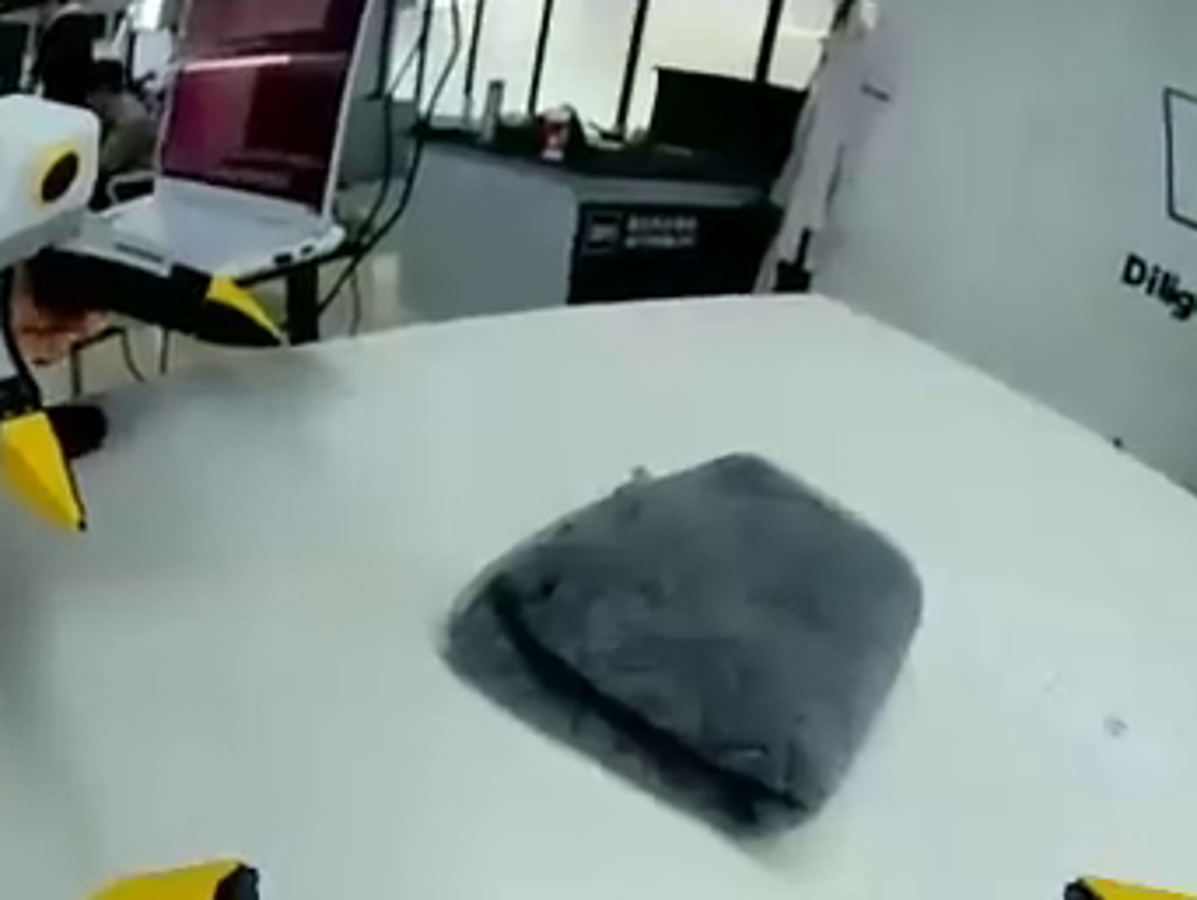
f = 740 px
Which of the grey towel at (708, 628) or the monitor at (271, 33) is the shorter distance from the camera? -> The grey towel sits closer.
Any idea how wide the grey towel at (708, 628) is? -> It measures about 17.1 cm.
